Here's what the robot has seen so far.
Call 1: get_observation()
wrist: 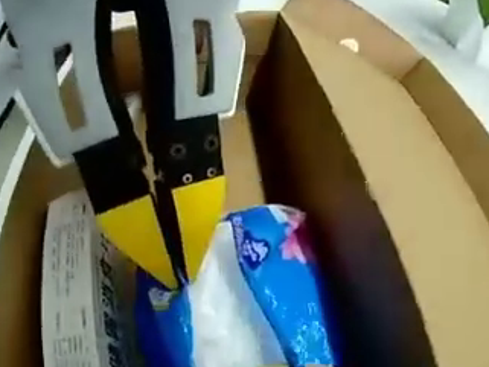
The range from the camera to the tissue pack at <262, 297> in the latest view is 12.8 cm.
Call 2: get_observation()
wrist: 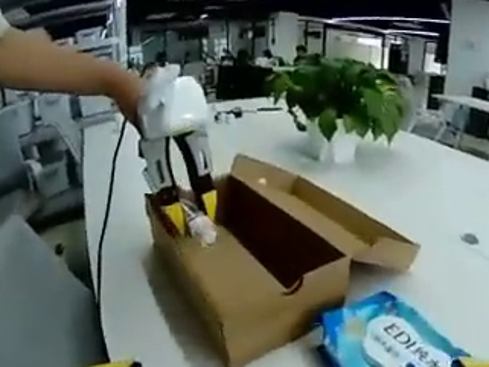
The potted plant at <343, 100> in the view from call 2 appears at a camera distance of 74.5 cm.
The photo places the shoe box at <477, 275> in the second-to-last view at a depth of 12.4 cm.
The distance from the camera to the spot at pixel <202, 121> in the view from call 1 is 11.0 cm.
